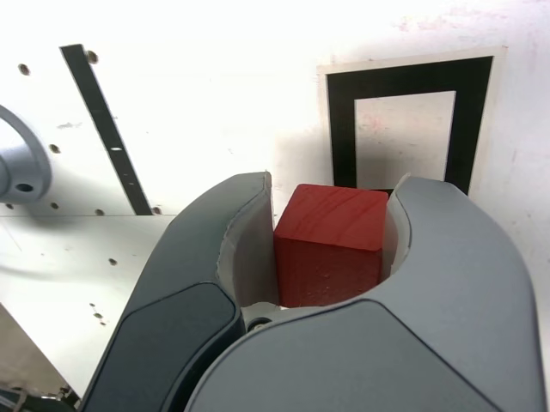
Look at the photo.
Prompt: Depth of the surface at (x=70, y=197) from the viewer? Answer in inches. Leave out the unit.
Response: 12.8

Prompt: depth of the surface at (x=29, y=323)
Answer in inches. Leave out the unit.
Response: 19.0

Prompt: Please report the distance between the lens and the surface at (x=179, y=182). Answer in inches. Leave out the unit.
Response: 11.4

Prompt: What is the distance between the camera and the surface at (x=309, y=178)? Answer in inches. Leave out the unit.
Response: 10.4

